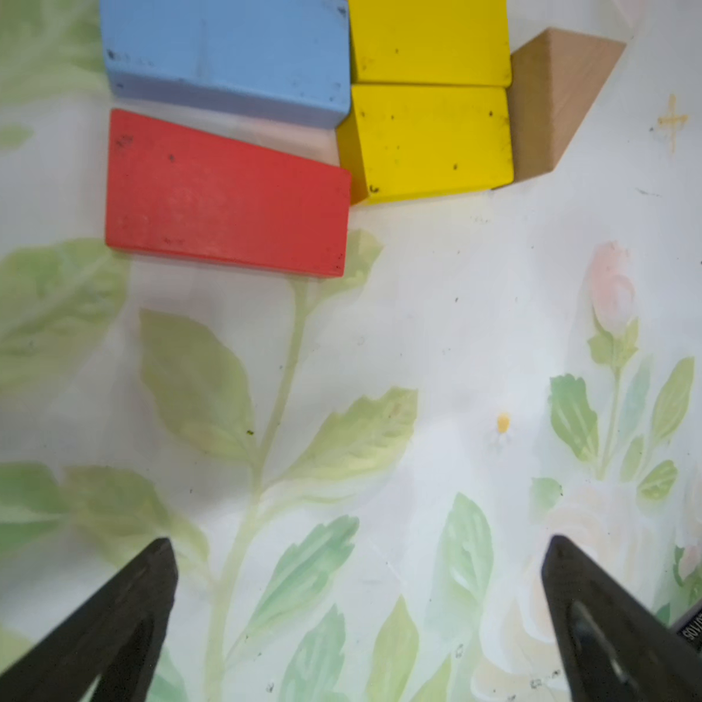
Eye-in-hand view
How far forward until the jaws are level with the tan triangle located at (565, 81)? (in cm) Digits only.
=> 8.9
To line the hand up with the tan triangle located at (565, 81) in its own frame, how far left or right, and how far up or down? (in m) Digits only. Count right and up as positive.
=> (+0.066, +0.101)
